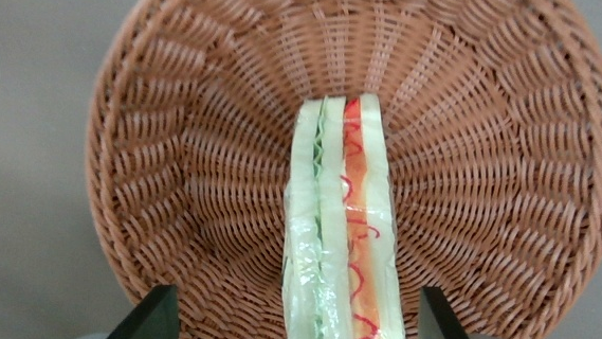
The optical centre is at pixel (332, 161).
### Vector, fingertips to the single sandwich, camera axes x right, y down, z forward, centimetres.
[1.5, -1.3, 2.0]

